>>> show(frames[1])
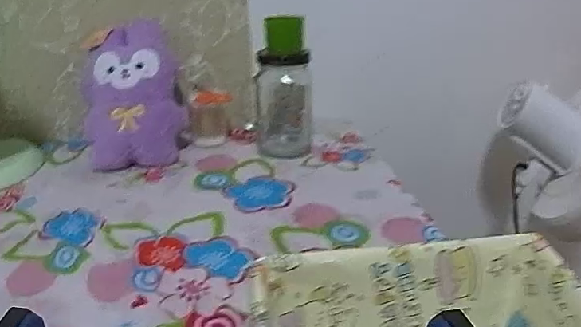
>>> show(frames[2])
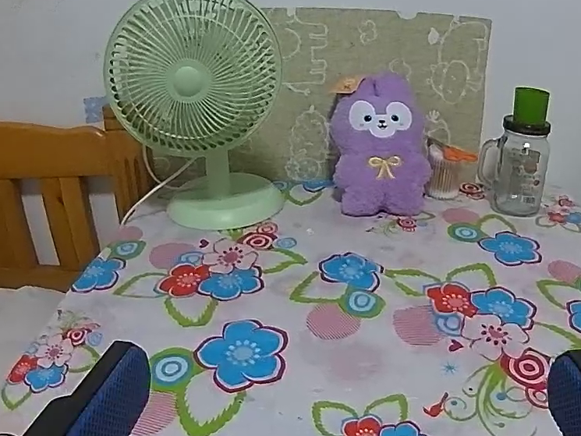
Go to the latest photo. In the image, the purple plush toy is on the right.
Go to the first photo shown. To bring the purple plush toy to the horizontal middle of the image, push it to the right.
